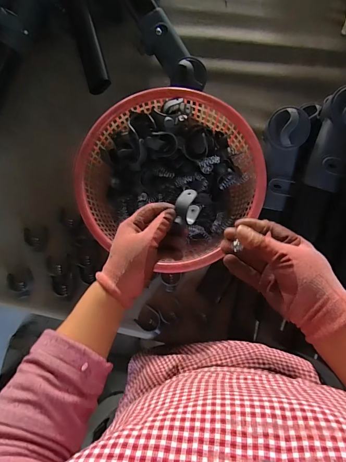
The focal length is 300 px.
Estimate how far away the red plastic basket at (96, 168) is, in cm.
52.8
